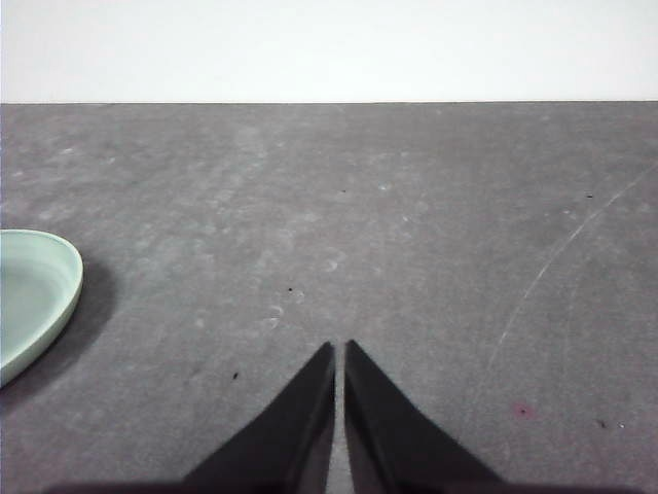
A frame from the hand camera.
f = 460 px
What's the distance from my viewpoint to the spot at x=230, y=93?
The camera is 728 mm from the spot at x=230, y=93.
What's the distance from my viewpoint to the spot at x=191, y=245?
The camera is 393 mm from the spot at x=191, y=245.
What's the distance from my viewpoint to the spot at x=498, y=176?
The camera is 476 mm from the spot at x=498, y=176.
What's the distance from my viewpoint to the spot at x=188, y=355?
The camera is 285 mm from the spot at x=188, y=355.
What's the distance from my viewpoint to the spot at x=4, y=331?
The camera is 308 mm from the spot at x=4, y=331.
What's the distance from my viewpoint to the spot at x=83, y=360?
The camera is 286 mm from the spot at x=83, y=360.
